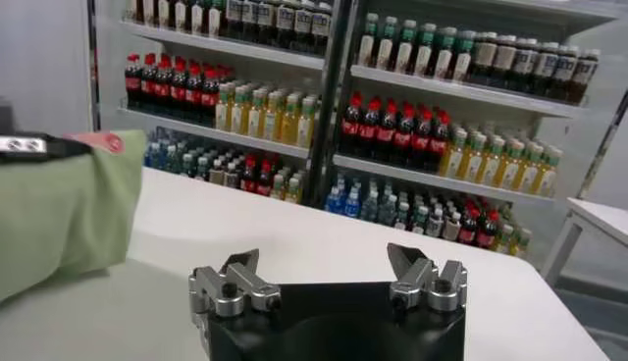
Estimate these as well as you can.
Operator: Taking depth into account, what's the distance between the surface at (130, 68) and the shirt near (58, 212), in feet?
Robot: My estimate is 4.5 feet.
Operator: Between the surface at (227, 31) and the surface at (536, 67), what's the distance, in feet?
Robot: Approximately 3.9 feet.
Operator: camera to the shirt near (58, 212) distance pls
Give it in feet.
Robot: I'd say 1.0 feet.
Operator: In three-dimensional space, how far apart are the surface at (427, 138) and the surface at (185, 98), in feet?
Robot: They're about 3.4 feet apart.
